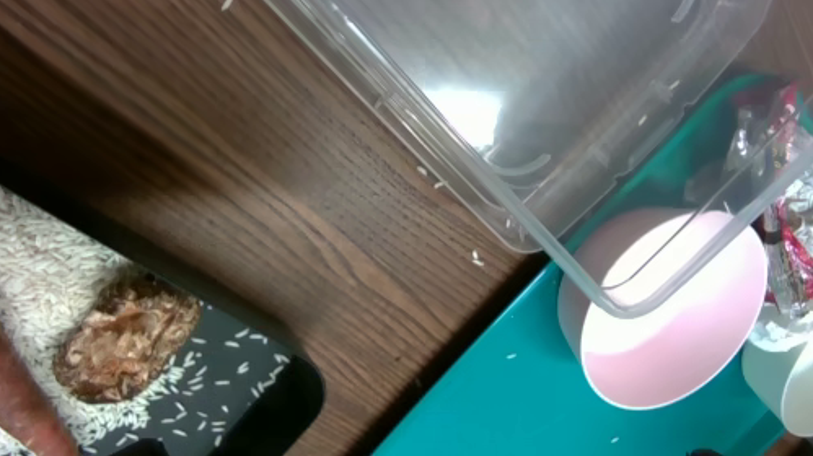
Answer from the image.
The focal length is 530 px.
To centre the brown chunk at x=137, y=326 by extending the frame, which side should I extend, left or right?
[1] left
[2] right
[1]
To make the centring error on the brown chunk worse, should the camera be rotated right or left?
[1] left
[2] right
[2]
